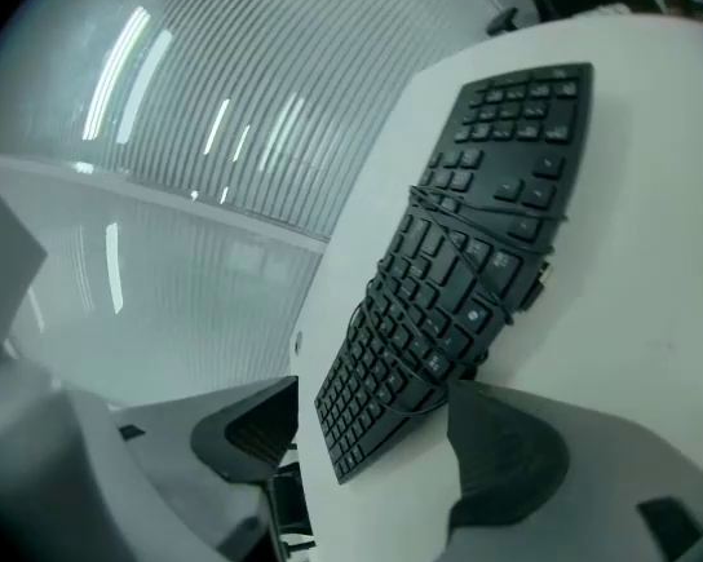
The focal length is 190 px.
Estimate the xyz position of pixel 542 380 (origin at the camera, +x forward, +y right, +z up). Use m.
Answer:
(0.064, 0.094, -0.051)

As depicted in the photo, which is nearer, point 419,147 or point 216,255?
point 419,147

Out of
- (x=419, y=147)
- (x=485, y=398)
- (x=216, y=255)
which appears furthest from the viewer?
(x=216, y=255)

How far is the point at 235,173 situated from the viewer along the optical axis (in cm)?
36.2

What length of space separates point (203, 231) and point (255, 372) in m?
0.507

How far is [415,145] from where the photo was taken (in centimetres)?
22.6

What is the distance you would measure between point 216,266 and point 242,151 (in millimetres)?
276

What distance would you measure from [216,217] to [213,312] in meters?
0.275

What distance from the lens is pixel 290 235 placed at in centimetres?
43.8

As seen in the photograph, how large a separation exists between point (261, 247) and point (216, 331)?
0.309 m

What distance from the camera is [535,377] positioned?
68 millimetres

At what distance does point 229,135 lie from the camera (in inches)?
12.52

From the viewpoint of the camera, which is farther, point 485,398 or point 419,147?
point 419,147

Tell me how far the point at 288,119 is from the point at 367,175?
0.688 ft

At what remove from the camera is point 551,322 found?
6.8cm

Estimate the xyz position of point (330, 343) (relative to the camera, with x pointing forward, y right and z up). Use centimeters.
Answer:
(32.3, -3.7, -10.5)

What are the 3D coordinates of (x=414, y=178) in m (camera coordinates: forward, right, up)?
(0.214, 0.075, 0.126)

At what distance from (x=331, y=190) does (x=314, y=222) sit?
87 millimetres

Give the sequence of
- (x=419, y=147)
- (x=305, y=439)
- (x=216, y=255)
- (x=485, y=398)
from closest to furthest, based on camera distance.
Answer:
1. (x=485, y=398)
2. (x=419, y=147)
3. (x=305, y=439)
4. (x=216, y=255)

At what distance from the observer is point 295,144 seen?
364mm

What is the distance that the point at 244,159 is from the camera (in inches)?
13.89

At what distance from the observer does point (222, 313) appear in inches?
20.10
